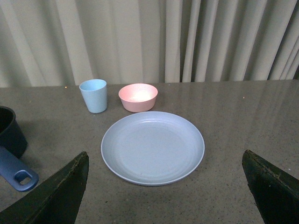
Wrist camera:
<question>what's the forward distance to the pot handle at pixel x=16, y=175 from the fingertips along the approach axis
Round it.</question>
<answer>11 centimeters.</answer>
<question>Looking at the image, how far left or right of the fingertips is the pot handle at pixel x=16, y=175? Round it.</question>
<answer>Left by 20 centimeters.</answer>
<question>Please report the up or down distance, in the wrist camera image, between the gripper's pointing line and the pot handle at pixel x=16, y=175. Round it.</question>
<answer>Down by 14 centimeters.</answer>
